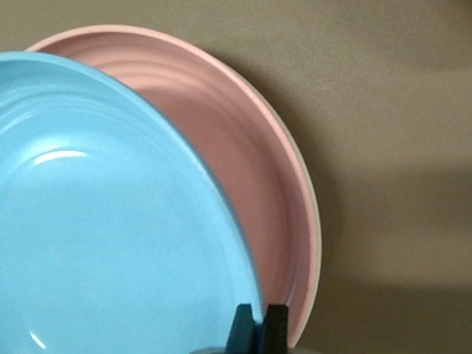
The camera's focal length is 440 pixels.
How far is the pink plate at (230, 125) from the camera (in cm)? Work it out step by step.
Physical size: about 14.8 cm
Edge pixels: (103, 25), (320, 269)
Apparent size = sqrt((320 - 103)^2 + (269 - 25)^2) = 327 px
Distance = focal length * physical size / apparent size = 440 * 14.8 / 327 = 19.9 cm
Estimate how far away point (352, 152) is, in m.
0.217
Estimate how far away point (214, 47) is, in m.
0.229
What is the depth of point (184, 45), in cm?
19.4
